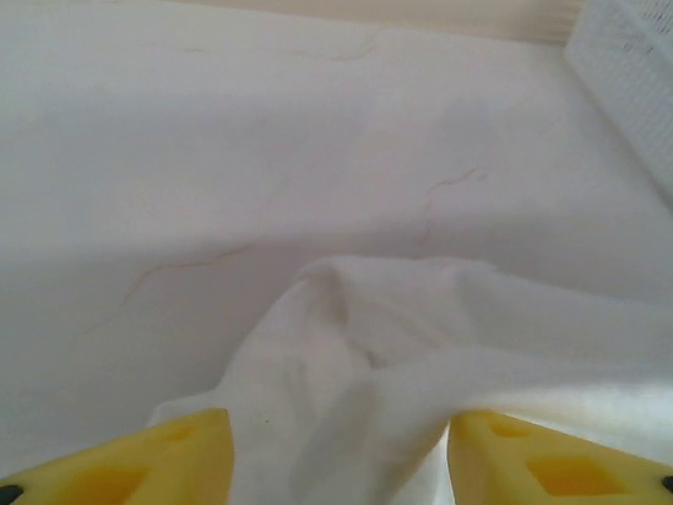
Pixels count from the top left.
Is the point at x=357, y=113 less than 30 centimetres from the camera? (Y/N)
N.
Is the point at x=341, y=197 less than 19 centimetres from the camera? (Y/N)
N.
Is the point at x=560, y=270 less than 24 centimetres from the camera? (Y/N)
N.
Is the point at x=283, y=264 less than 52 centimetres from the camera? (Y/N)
Y.
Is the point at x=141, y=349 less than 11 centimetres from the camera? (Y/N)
N.
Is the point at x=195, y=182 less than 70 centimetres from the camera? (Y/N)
Y.
